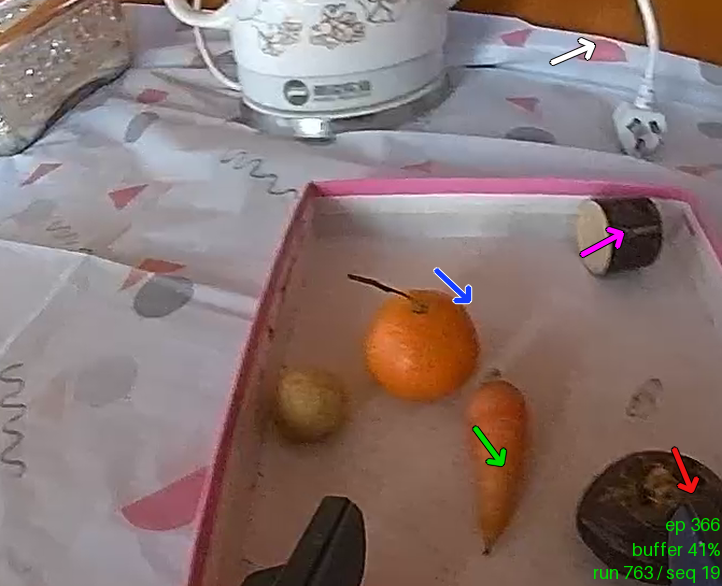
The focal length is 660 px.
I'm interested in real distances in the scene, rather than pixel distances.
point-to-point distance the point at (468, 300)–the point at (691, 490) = 0.132 m
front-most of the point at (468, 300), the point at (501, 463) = The point at (501, 463)
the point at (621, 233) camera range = 0.260 m
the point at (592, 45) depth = 0.444 m
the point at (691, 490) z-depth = 0.165 m
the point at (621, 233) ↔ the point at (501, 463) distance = 0.120 m
